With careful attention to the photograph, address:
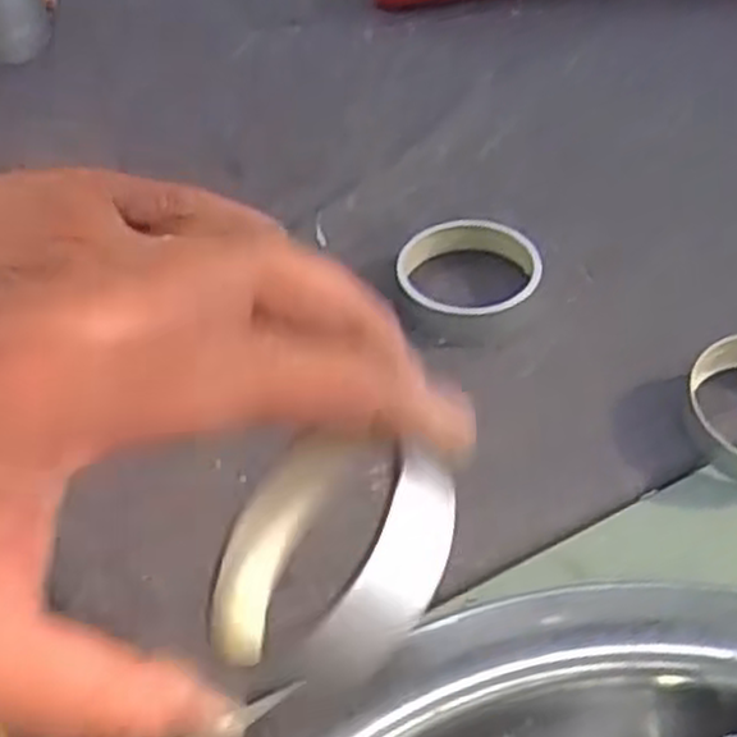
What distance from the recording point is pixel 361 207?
1.627ft

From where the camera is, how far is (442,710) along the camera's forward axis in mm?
275

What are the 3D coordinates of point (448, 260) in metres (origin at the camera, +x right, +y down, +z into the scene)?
(0.038, -0.051, 0.472)

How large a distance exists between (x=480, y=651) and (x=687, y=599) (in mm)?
62

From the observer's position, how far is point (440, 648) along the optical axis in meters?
0.278

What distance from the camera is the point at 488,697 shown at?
0.278 metres

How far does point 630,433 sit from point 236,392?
23.5 centimetres

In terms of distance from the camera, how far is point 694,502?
0.380 metres

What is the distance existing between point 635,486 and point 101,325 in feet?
0.792

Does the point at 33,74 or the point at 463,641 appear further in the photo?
the point at 33,74

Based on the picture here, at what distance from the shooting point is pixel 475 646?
27.9 centimetres

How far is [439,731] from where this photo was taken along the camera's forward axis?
0.892 ft

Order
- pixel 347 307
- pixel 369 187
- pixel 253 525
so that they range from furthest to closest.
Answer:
pixel 369 187, pixel 253 525, pixel 347 307

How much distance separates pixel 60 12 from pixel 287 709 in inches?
21.43

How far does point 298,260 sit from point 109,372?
0.051 meters

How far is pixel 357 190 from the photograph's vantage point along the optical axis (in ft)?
1.642

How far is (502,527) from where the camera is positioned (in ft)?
1.223

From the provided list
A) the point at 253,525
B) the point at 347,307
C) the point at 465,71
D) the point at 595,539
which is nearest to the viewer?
the point at 347,307

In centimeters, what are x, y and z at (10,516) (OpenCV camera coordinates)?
(-6.7, 2.8, 19.4)

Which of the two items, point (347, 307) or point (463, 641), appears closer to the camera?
point (347, 307)

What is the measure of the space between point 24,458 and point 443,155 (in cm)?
36.0

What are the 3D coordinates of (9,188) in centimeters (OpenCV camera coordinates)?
(-14.5, -7.3, 42.0)

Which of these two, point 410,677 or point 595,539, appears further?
point 595,539
